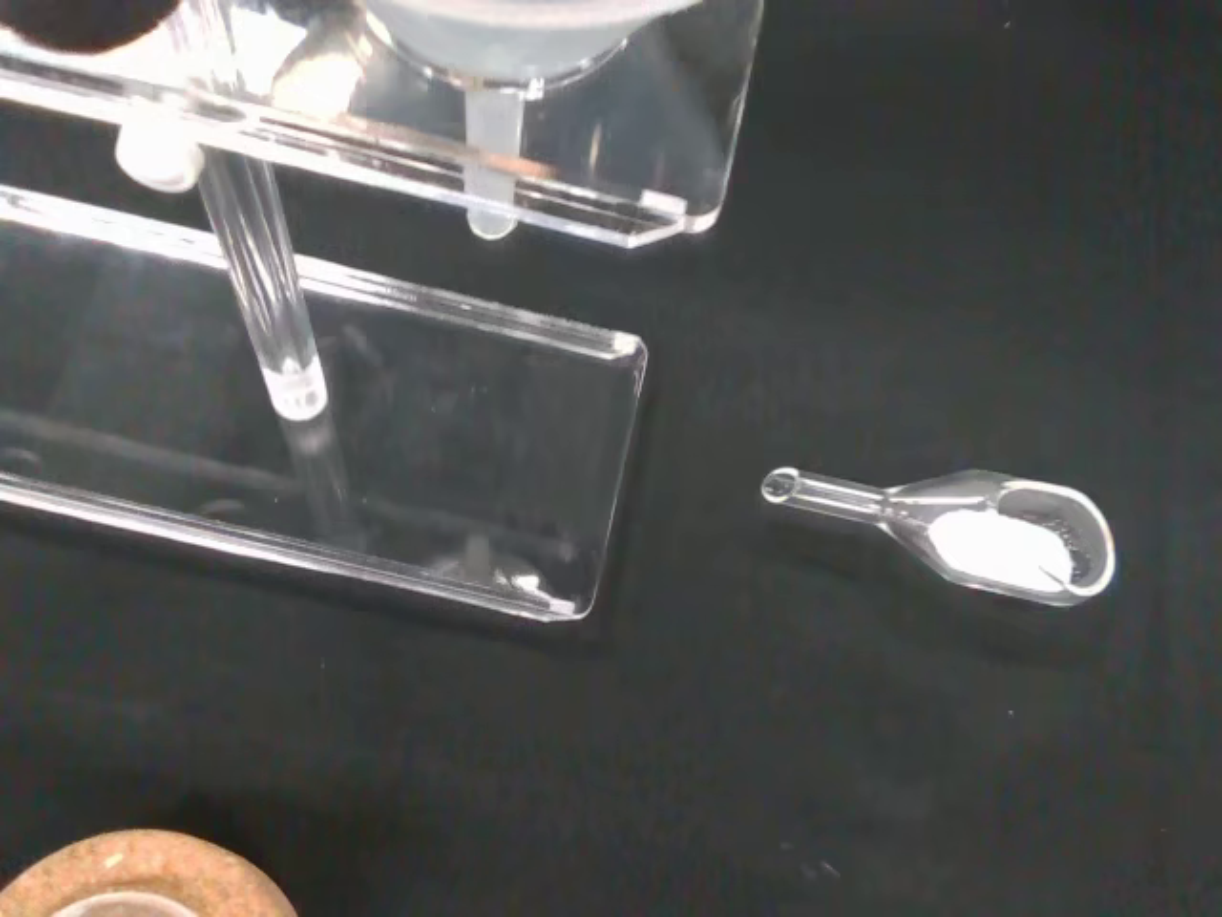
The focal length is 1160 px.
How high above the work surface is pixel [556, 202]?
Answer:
17.8 centimetres.
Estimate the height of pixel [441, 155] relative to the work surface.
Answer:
17.9 centimetres.
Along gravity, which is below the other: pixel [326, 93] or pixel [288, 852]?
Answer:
Pixel [288, 852].
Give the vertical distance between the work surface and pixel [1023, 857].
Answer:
0.0 centimetres.
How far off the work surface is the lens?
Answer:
32.8 centimetres.
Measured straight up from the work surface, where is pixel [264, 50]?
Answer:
18.0 centimetres.
